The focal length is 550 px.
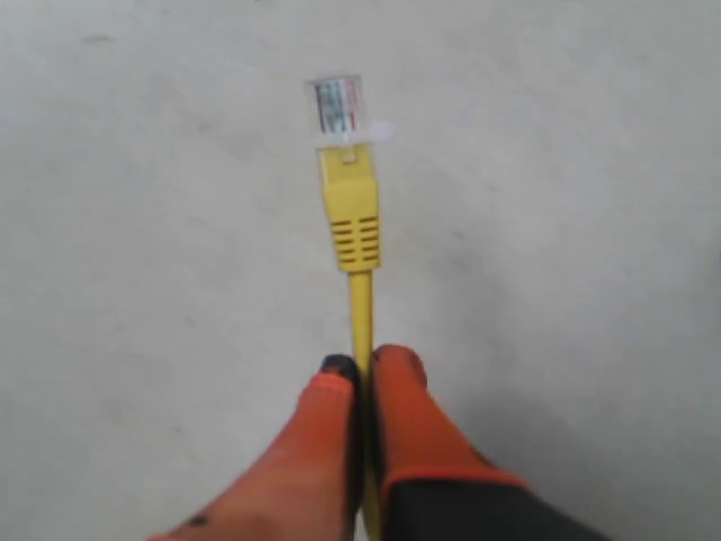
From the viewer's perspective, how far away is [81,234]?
0.561 ft

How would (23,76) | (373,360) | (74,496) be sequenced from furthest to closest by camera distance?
(74,496)
(23,76)
(373,360)

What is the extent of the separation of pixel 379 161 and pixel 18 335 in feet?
0.41

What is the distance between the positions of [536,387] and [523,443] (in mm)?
22

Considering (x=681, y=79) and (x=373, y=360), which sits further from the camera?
(x=681, y=79)

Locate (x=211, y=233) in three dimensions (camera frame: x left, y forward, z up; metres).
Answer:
(0.047, 0.175, 0.004)

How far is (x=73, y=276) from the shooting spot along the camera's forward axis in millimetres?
173

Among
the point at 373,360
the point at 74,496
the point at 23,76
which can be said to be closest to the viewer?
the point at 373,360

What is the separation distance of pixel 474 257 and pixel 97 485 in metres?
0.15

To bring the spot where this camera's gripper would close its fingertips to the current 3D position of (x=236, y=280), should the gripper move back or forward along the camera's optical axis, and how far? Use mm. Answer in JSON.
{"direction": "forward", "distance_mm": 58}

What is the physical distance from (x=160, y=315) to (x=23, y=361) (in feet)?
0.15

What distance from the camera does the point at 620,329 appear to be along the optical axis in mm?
194

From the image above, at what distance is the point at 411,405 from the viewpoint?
91 mm

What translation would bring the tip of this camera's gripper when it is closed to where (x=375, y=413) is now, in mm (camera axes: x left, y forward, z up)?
(-1, -24, 5)

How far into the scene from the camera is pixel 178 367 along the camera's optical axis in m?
0.18

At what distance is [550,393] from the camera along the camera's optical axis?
196mm

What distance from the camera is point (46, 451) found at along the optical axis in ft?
0.60

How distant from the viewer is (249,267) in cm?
17.8

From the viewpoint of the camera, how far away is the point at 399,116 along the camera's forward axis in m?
0.17

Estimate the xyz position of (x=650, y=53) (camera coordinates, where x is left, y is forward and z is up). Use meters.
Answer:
(-0.092, 0.178, 0.062)

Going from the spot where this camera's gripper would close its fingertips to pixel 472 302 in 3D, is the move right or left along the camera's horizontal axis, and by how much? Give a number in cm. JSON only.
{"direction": "right", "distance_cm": 3.7}

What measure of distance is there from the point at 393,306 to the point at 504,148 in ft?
0.20

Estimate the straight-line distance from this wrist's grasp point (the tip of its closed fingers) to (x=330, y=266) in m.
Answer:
0.07

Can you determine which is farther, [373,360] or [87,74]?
[87,74]

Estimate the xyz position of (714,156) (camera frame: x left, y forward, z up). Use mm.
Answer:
(-118, 186, 30)

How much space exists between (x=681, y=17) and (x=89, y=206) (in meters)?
0.19
